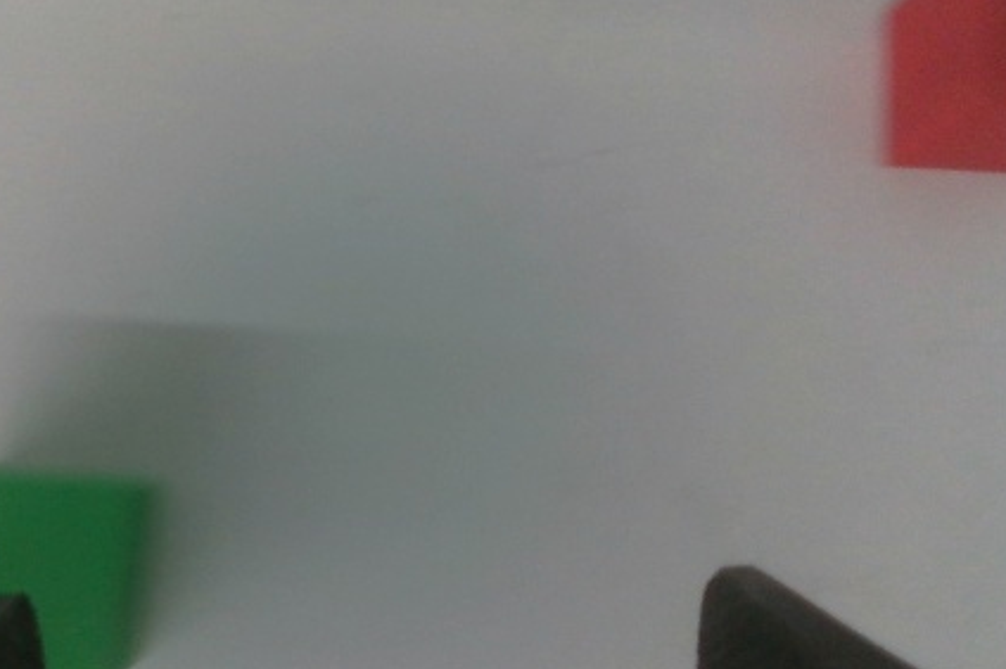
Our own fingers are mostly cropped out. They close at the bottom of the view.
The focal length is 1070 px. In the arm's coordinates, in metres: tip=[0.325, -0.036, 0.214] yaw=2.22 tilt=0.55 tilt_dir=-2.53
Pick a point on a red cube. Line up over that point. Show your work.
Red cube: pixel (1000, 24)
Where the gripper would land: (367, 599)
Error right in the image ~ 0.174 m
Error up in the image ~ 0.143 m
Image right, in the arm's axes = (cos(yaw), sin(yaw)) = (cos(2.22), sin(2.22)) = (-0.605, 0.797)
Image up, in the arm's axes = (-sin(yaw), cos(yaw)) = (-0.797, -0.605)
Move = error right * image right + error up * image up = 0.174 * (-0.605, 0.797) + 0.143 * (-0.797, -0.605) = (-0.219, 0.052) m
New position = tip + move = (0.325, -0.036) + (-0.219, 0.052) = (0.106, 0.016) m
Length of the move = sqrt((-0.219)**2 + 0.052**2) = 0.225 m
Lined up already (within 0.02 m)? 0.225 >= 0.02, so no
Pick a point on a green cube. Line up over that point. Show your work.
Green cube: pixel (34, 534)
Where the gripper would land: (367, 599)
Error right in the image ~ -0.080 m
Error up in the image ~ 0.020 m
Image right, in the arm's axes = (cos(yaw), sin(yaw)) = (cos(2.22), sin(2.22)) = (-0.605, 0.797)
Image up, in the arm's axes = (-sin(yaw), cos(yaw)) = (-0.797, -0.605)
Move = error right * image right + error up * image up = -0.080 * (-0.605, 0.797) + 0.020 * (-0.797, -0.605) = (0.032, -0.076) m
New position = tip + move = (0.325, -0.036) + (0.032, -0.076) = (0.357, -0.112) m
Length of the move = sqrt(0.032**2 + (-0.076)**2) = 0.082 m
Lined up already (within 0.02 m)? 0.082 >= 0.02, so no
